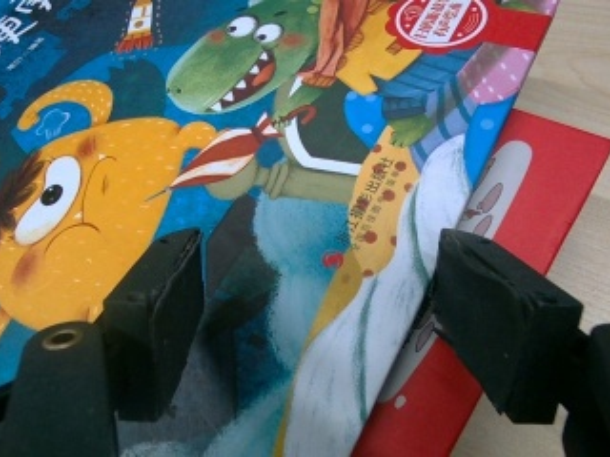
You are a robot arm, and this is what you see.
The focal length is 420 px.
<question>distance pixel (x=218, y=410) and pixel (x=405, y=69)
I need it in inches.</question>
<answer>About 4.3 inches</answer>
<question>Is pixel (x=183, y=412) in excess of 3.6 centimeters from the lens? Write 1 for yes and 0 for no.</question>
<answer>1</answer>
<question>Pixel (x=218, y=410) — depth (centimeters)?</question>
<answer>About 8.2 centimeters</answer>
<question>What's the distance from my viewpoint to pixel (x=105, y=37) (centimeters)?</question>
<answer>About 17.8 centimeters</answer>
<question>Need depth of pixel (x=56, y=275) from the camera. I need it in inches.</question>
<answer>About 4.2 inches</answer>
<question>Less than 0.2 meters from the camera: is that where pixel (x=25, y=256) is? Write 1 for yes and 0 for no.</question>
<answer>1</answer>
